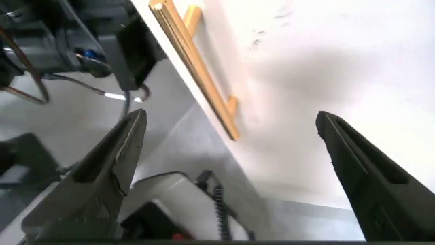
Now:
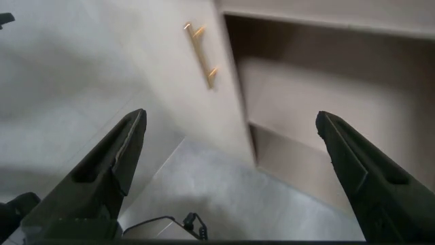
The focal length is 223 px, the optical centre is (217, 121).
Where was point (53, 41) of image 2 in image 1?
out of view
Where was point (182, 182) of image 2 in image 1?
[199, 140]
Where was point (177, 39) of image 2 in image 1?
out of view
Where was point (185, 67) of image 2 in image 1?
out of view
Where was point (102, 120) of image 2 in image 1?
hidden
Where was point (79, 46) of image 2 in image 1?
out of view
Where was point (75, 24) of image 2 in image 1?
out of view
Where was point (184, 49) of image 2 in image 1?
out of view
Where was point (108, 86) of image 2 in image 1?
hidden
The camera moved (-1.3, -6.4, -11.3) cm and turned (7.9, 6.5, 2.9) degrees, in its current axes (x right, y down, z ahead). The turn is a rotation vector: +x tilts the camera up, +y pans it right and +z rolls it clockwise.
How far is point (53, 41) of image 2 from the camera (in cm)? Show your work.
Same point in image 1: out of view, so can't triangulate
Depth by eye ≈ 53.4 cm
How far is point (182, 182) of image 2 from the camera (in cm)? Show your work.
Same point in image 1: (199, 140)
Lens distortion: small
Corrected for the turn = (199, 140) rotated by (-7.9, -6.5, -2.9) degrees = (174, 174)
Shift in x = 174 - 182 = -8 px, too small to triangulate
Depth by eye ≈ 100.0 cm
